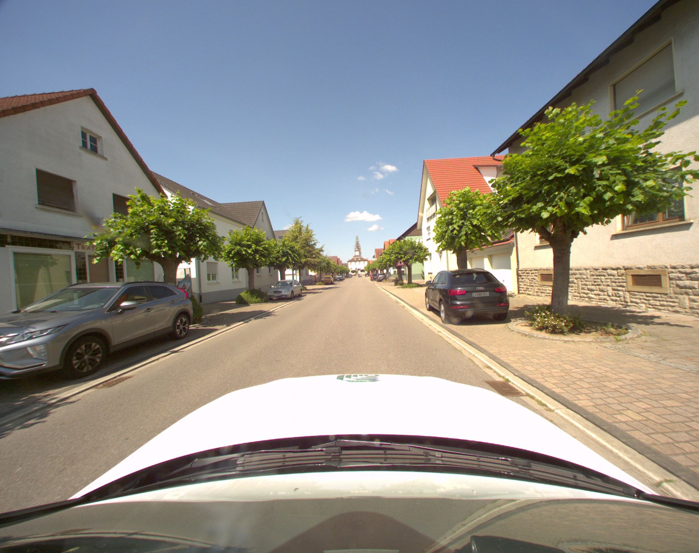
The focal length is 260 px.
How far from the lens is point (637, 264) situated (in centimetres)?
738

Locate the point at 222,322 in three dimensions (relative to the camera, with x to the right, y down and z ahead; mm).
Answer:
(-4989, 1774, 9881)

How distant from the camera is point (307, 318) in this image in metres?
9.86

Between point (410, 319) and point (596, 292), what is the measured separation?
6.27m

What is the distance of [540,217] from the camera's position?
5.87m

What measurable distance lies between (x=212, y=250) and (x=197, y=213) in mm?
1357

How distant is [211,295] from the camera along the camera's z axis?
1794cm

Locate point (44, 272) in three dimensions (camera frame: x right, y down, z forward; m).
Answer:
(-10.12, -0.07, 8.53)

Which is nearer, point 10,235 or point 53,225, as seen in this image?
point 10,235

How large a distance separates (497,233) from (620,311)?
4.50 metres

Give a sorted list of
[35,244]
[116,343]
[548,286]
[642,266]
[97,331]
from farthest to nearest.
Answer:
1. [548,286]
2. [35,244]
3. [642,266]
4. [116,343]
5. [97,331]

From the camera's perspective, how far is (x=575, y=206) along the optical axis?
4.69 m

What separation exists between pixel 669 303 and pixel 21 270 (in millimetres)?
18272

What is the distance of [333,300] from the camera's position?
1641cm

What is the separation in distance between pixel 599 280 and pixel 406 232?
35512 millimetres

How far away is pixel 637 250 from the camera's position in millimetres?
7398

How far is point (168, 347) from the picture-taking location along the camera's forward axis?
649 centimetres

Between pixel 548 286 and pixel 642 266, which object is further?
pixel 548 286

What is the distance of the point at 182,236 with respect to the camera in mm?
8296

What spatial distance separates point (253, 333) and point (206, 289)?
11.9 m

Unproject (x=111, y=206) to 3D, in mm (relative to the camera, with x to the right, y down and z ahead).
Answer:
(-10168, -2803, 10932)

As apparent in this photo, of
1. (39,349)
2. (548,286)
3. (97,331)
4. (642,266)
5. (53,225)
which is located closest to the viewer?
(39,349)

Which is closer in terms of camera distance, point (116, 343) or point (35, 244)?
point (116, 343)
